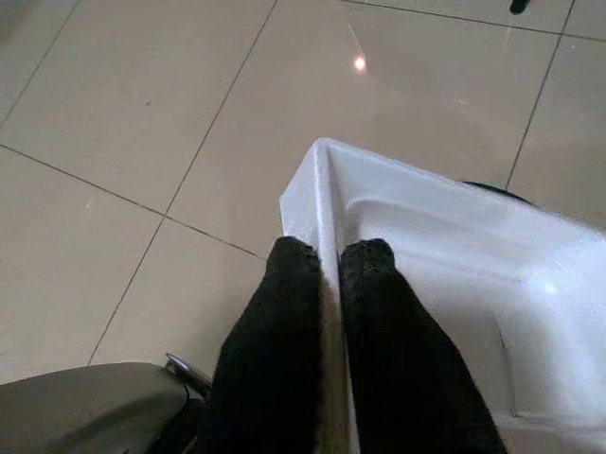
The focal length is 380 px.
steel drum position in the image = Steel drum not visible
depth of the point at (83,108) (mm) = 839
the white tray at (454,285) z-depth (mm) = 186
